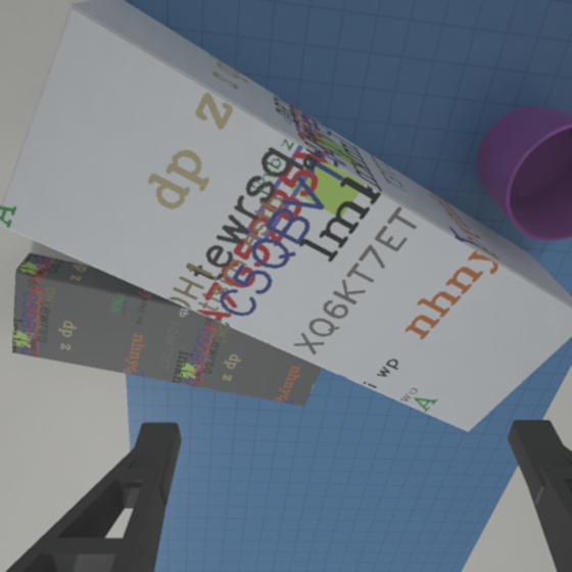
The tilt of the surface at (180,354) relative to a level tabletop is 0 degrees.
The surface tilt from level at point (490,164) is 85 degrees.
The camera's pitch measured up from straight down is 32 degrees.
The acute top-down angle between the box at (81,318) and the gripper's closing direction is 19 degrees.
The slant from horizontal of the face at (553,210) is 85 degrees.
